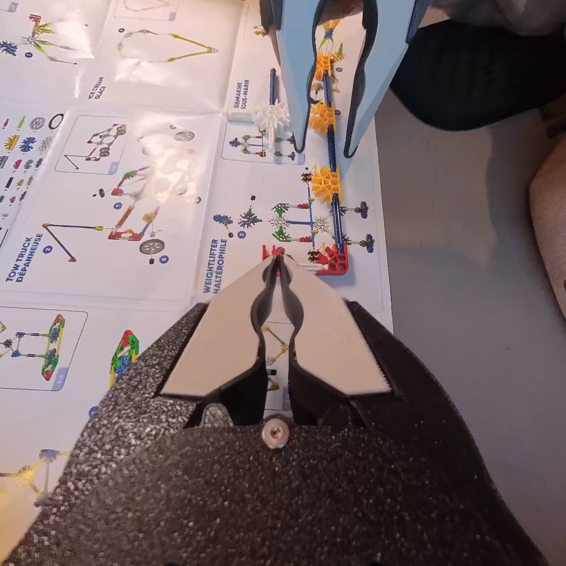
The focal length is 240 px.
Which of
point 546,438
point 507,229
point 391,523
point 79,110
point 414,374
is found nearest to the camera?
point 391,523

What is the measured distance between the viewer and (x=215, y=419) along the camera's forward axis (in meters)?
0.058

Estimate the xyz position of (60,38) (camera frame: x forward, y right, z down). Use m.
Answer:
(0.244, -0.228, -0.252)

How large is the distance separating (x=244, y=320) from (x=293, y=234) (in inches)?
4.54

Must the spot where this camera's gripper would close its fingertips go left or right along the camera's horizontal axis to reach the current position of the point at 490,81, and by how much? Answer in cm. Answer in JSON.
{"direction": "right", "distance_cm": 18.7}

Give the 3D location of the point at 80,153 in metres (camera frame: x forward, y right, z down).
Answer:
(0.209, -0.178, -0.114)

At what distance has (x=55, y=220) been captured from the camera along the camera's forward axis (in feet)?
0.617

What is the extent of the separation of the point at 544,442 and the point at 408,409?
0.164m

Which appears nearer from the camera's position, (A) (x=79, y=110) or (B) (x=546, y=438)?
(B) (x=546, y=438)

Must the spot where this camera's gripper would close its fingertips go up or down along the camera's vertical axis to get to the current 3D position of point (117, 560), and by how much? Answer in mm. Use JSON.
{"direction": "down", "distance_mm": 57}

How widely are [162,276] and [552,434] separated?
27.3cm

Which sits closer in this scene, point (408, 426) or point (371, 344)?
point (408, 426)

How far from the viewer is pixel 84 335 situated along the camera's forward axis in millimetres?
161

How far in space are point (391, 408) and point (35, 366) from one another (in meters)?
0.211

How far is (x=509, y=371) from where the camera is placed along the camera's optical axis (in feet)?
0.512

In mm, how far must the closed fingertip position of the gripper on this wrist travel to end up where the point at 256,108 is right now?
168

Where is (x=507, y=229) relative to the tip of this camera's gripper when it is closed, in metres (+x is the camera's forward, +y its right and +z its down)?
(0.037, 0.179, -0.028)

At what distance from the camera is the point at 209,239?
0.185 meters

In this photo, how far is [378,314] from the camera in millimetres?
168

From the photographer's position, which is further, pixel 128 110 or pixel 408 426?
pixel 128 110

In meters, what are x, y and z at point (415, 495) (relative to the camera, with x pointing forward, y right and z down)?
(0.043, 0.024, 0.039)

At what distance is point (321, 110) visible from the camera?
0.720 feet

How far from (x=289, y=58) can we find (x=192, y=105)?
128 mm

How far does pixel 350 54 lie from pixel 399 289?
0.859 feet

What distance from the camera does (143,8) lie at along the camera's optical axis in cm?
26.4

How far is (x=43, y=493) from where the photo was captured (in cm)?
13.3

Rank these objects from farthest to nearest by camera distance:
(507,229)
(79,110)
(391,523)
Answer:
(79,110) > (507,229) > (391,523)
